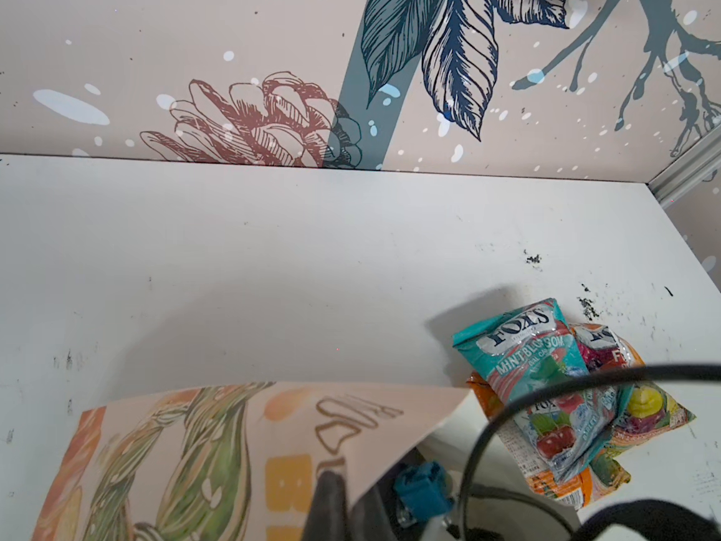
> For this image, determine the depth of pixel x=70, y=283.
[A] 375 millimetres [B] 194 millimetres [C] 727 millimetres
[A]
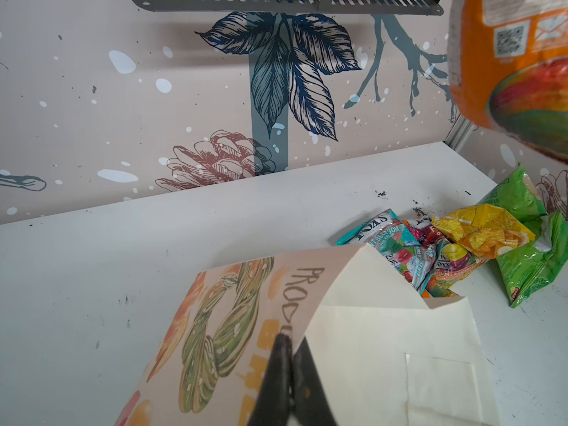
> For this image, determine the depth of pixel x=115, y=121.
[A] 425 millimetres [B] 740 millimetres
[A]
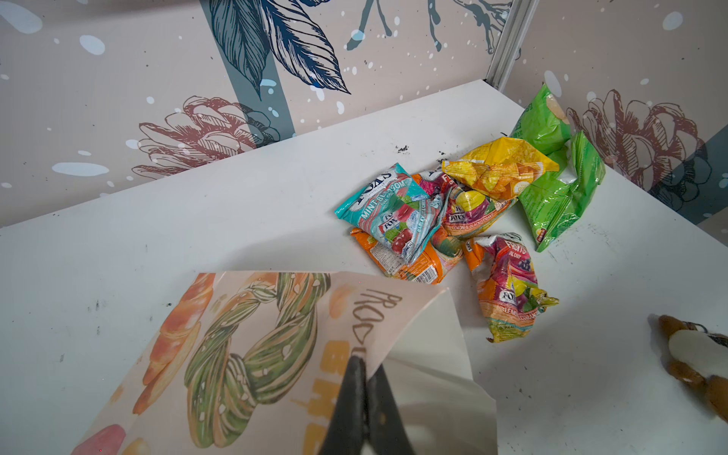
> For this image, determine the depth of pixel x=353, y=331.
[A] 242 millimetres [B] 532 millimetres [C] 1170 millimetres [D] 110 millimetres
[D]
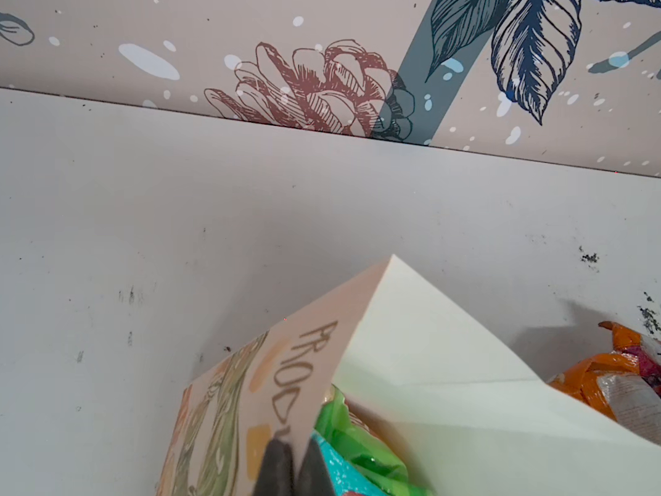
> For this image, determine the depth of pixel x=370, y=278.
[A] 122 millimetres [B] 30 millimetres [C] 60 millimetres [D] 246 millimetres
[A]
